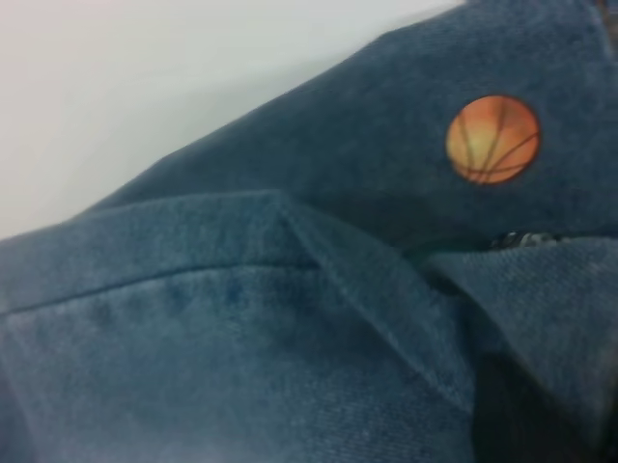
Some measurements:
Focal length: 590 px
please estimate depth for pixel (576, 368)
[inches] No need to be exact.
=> 5 in
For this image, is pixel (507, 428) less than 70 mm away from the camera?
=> no
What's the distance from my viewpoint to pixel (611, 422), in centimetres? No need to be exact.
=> 10 cm
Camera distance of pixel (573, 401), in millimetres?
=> 115 mm
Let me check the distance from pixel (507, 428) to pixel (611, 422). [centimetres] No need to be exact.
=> 2 cm
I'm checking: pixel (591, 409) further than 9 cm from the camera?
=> yes
